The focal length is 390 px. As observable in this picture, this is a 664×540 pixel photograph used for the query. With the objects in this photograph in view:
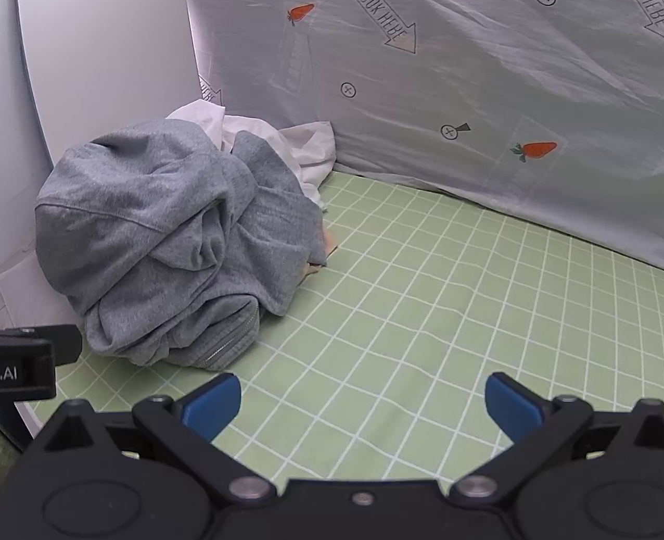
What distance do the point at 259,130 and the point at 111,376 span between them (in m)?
0.427

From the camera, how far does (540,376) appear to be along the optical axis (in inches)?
13.60

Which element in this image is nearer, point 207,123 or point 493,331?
point 493,331

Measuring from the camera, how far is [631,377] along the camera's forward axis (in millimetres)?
325

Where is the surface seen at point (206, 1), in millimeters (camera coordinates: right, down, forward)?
(-295, -600, 686)

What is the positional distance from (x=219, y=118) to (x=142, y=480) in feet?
1.755

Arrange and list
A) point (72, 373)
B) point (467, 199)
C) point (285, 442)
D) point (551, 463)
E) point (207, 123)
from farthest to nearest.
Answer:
point (467, 199), point (207, 123), point (72, 373), point (285, 442), point (551, 463)

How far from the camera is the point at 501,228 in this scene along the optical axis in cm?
56.0

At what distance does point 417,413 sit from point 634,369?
26.8cm

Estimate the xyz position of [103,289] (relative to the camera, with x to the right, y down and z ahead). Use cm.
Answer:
(-20.9, 1.6, 30.9)

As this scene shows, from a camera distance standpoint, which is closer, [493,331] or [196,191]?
[196,191]

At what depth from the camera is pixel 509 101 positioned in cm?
49.2

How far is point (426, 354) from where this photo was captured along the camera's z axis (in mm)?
380

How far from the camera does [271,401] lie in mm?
346

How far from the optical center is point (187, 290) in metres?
0.332

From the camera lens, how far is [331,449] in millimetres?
304

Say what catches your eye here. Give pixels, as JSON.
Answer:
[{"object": "white garment", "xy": [275, 138]}]

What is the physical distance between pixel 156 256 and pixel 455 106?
48.1 cm
